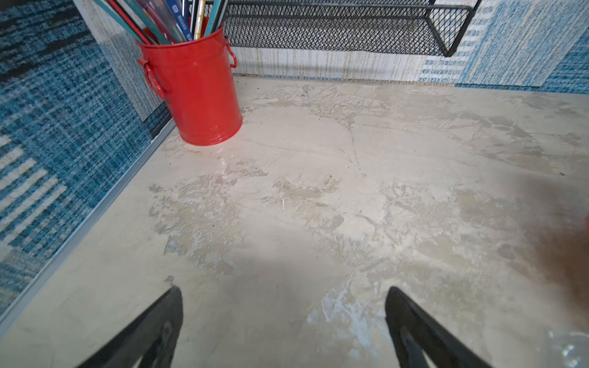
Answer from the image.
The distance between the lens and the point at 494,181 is eight inches.
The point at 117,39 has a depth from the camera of eleven inches.
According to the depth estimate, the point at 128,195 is nine inches from the camera.
